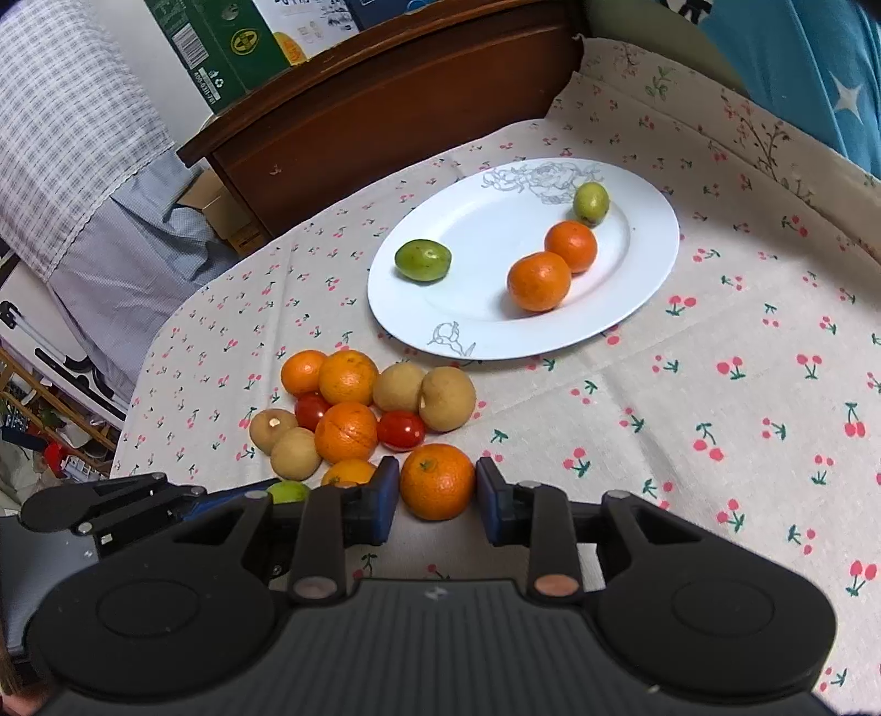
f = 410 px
Is the green fruit at [423, 259] thinner than 0.021 m across? (yes/no)
=> No.
The small orange at [570, 239]: which way does the green fruit at [423, 259] have to move to get there, right or left?
=> Right.
i want the white plate at [494, 217] where the small orange at [570, 239] is. how far left/right, up/down and forward/back in camera terms?
=> Right 0.029 m, down 0.043 m, back 0.082 m.
